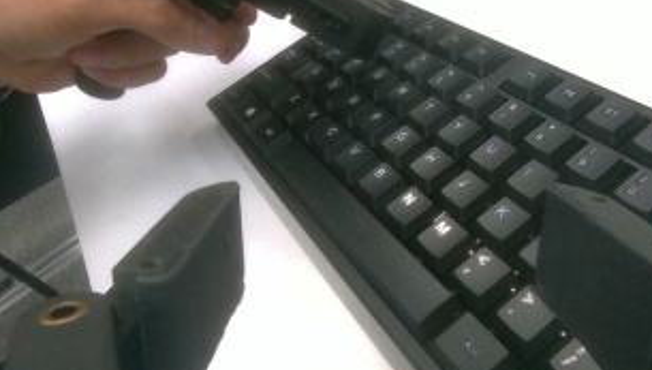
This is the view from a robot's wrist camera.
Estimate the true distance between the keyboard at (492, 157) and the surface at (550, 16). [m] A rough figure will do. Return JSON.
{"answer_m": 0.13}
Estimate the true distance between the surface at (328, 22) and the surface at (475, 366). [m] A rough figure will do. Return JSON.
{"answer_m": 0.14}
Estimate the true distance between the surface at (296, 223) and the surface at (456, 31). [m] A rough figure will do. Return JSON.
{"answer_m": 0.12}
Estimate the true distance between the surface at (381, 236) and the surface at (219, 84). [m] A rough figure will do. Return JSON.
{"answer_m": 0.19}
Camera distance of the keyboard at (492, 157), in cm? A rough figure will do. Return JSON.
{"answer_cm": 17}
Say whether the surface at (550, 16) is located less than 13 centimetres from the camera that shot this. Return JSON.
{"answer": false}
